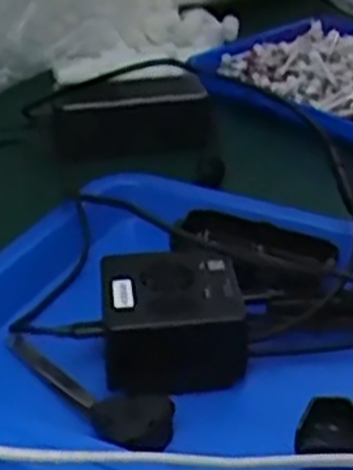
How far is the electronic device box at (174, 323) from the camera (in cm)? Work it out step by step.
Edge pixels: (102, 322), (246, 322)
True size ≈ 8.1 cm
Size in the image = 246 - 102 = 144 px
Focal length ≈ 840 px
Distance from the camera = focal length · true size / size in the image = 840 · 8.1 / 144 = 47.2 cm
